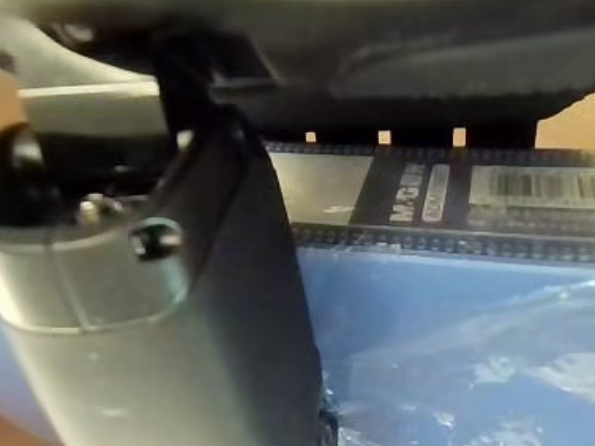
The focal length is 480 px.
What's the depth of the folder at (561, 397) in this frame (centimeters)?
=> 7.4 cm.
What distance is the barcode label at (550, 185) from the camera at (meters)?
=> 0.076 m.
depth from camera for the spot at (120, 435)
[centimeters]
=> 5.9 cm.
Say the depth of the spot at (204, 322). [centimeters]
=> 5.3 cm.
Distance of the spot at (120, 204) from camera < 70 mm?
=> Yes.
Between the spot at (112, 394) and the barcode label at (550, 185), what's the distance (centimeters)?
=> 7.2 cm.
